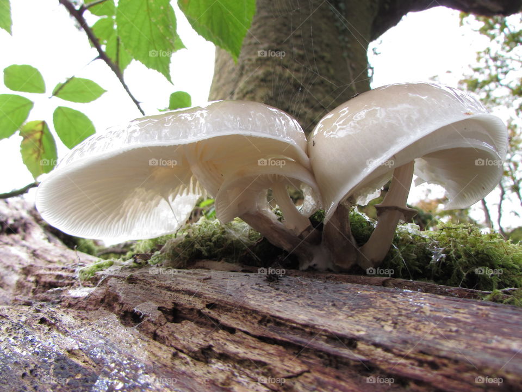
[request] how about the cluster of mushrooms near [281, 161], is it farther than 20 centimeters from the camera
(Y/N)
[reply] N
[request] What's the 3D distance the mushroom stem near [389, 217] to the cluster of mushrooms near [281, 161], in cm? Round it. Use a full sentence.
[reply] The distance of the mushroom stem near [389, 217] from the cluster of mushrooms near [281, 161] is about 3 centimeters.
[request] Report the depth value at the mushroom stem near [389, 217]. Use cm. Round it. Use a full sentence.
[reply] The mushroom stem near [389, 217] appears at a camera distance of 11 centimeters.
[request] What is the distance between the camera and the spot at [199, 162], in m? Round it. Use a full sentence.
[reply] The z-distance from the camera to the spot at [199, 162] is 0.11 meters.
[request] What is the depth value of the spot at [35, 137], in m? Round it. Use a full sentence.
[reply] The camera sees the spot at [35, 137] at a depth of 0.13 meters.
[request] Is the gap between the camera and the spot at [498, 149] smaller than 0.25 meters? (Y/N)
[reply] Y
